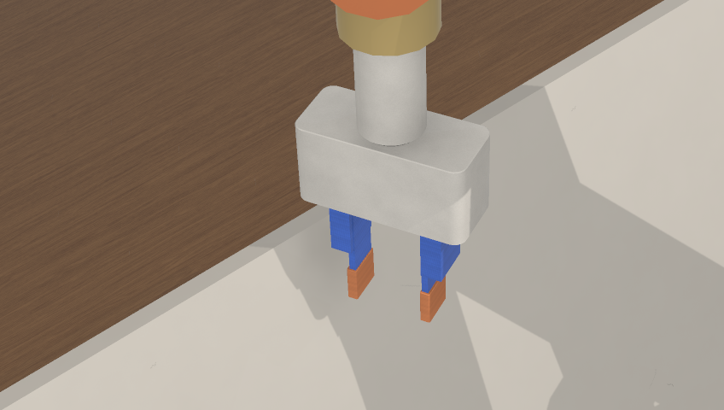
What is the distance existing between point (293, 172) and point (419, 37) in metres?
2.20

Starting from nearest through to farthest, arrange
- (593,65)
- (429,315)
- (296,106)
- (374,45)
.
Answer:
(374,45), (429,315), (593,65), (296,106)

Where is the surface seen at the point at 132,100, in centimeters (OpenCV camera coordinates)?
(-50.5, -23.0, 368.4)

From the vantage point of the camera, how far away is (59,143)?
3.57m

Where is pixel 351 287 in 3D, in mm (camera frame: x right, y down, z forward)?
(-7, 55, 1125)

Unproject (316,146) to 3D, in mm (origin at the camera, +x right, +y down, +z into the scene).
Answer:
(-28, -36, 1039)

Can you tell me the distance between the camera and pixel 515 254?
1.25m

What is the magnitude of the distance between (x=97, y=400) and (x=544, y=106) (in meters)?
0.40

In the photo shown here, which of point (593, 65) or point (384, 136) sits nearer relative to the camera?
point (384, 136)

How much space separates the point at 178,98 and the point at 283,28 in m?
0.35

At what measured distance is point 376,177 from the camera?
1.03 meters

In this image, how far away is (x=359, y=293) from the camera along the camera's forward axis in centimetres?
113.1

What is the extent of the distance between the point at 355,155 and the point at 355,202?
0.127ft

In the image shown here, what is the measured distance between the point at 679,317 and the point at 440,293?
0.34 m

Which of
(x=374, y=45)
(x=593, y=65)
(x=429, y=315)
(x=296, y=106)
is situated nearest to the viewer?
(x=374, y=45)

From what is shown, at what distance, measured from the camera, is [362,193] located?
1046 millimetres

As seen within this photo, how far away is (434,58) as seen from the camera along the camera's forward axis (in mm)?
3458

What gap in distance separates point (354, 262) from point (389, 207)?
8.0 centimetres

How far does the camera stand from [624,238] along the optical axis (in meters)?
1.32

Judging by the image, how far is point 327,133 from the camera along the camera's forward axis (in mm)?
1032

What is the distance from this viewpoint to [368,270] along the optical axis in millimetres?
1133

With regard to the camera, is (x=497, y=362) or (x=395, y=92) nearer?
(x=395, y=92)
